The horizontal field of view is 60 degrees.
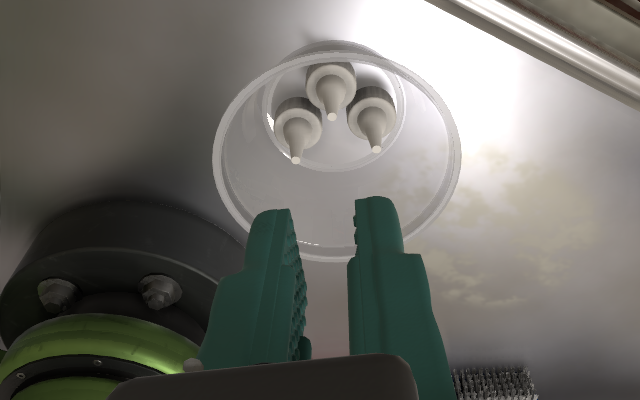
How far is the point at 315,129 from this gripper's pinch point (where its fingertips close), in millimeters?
149

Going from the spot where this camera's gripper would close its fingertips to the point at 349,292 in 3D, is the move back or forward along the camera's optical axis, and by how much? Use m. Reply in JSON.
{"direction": "back", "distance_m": 0.041}

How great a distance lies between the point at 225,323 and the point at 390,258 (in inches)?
1.49

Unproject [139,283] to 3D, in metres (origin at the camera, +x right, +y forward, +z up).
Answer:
(-0.106, 0.324, -0.049)

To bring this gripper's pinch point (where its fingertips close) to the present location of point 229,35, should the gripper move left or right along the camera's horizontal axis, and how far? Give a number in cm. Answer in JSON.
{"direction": "left", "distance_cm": 4.9}

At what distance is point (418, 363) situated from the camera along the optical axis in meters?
0.094

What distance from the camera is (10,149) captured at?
32.6 centimetres

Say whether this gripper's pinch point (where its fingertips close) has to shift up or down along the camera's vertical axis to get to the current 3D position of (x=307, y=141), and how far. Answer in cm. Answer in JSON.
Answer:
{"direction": "up", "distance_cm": 4.4}

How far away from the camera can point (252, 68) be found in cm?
29.6

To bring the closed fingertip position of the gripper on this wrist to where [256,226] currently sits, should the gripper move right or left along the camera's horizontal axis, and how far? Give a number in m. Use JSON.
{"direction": "left", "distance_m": 0.019}

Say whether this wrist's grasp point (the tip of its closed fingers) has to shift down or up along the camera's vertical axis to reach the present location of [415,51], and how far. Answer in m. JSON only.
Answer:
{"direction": "up", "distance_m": 0.091}

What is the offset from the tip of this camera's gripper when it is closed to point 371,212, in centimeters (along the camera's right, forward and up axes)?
(1.0, -1.7, 1.0)

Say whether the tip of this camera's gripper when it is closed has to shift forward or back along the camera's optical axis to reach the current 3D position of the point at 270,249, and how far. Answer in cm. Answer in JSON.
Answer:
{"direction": "back", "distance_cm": 2.3}

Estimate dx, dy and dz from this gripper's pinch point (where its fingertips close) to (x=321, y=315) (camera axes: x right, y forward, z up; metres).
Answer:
(-0.002, 0.253, -0.073)

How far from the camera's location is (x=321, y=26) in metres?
0.282

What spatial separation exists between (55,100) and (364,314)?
0.264 m

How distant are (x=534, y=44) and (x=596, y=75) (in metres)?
0.037

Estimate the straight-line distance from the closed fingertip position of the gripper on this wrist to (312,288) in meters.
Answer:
0.242

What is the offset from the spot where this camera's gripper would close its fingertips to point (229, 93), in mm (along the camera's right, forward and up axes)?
(-52, 147, 71)

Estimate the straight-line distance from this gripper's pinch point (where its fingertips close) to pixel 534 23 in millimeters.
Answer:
166
